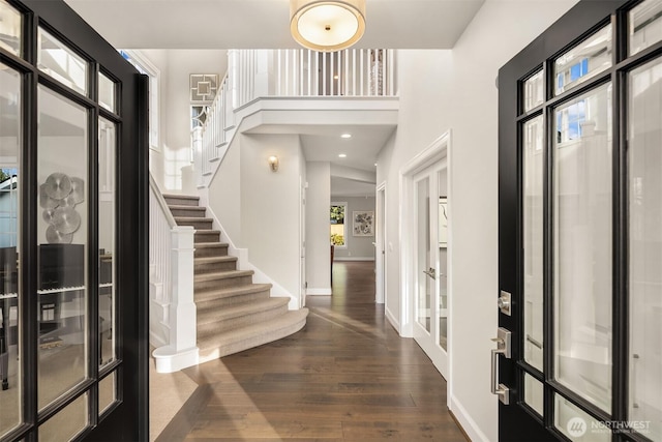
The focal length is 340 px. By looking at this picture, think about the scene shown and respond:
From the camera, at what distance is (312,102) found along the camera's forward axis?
423 cm

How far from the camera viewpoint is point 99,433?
1.18 meters

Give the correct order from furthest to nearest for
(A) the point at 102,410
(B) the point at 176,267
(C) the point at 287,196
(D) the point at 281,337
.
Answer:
(C) the point at 287,196 > (D) the point at 281,337 > (B) the point at 176,267 > (A) the point at 102,410

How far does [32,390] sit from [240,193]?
400cm

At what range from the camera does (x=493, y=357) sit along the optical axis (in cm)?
121

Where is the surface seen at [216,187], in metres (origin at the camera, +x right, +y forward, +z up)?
(-1.76, 5.20, 0.51)

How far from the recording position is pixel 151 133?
20.9 feet

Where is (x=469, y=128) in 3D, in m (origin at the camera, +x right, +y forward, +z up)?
(0.84, 2.06, 0.56)

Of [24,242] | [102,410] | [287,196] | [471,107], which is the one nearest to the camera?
[24,242]

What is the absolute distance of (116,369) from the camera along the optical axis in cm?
130

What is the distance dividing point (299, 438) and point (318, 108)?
3.49 meters

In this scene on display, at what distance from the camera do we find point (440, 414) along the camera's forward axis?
2.35 meters

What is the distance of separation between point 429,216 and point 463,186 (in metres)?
1.38

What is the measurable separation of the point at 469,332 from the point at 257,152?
3.78 m

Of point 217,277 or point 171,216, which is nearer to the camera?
point 171,216

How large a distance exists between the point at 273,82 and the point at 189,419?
3706 millimetres

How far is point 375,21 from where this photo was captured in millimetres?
1930

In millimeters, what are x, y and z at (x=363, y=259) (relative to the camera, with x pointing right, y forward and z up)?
(1323, 13727, -1554)

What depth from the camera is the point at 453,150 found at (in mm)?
2316

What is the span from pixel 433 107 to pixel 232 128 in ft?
10.4

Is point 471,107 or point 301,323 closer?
point 471,107

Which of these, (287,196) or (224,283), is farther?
(287,196)

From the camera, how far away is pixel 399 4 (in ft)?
5.86
